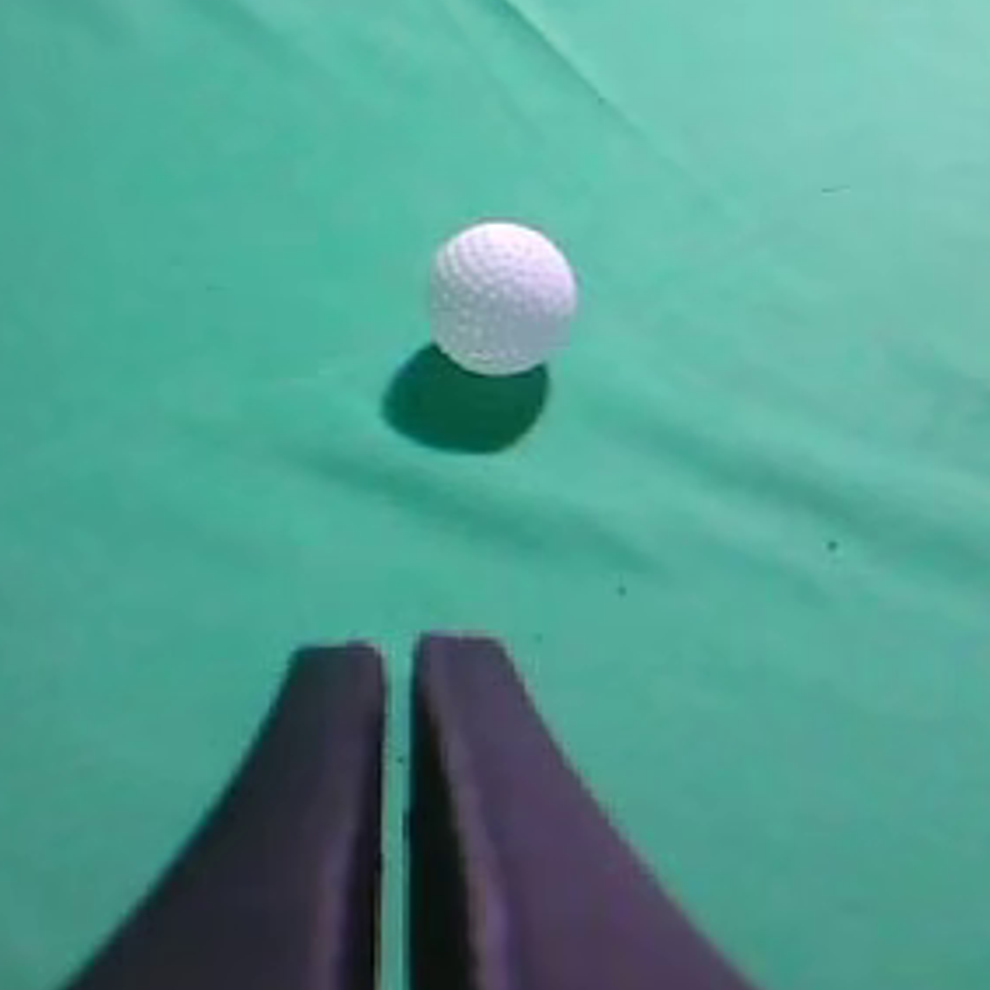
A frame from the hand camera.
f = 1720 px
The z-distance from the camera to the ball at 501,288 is 439 millimetres.
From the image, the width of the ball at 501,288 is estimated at 37 millimetres.
